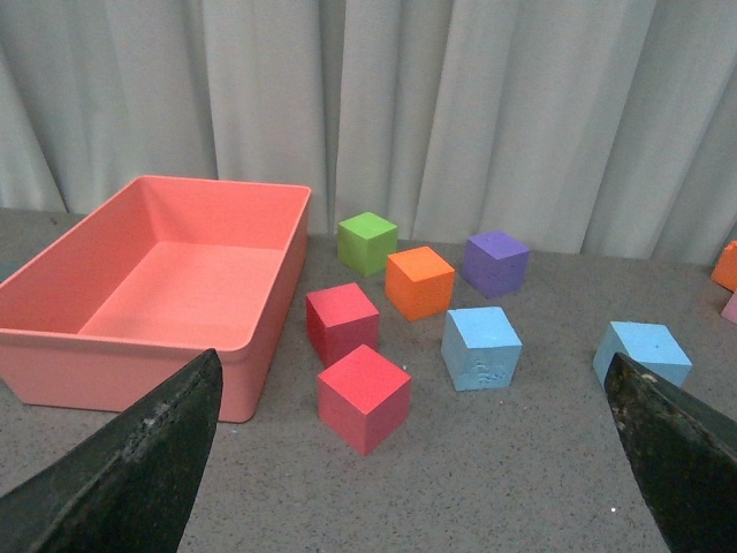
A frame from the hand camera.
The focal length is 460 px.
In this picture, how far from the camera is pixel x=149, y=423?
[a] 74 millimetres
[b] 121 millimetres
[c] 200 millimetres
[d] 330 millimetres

[a] 74 millimetres

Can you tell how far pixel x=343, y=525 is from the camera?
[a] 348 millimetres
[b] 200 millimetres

[a] 348 millimetres

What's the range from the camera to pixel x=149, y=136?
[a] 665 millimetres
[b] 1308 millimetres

[a] 665 millimetres

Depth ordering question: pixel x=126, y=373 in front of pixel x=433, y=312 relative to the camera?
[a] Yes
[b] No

[a] Yes

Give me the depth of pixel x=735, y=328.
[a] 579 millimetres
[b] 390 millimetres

[a] 579 millimetres

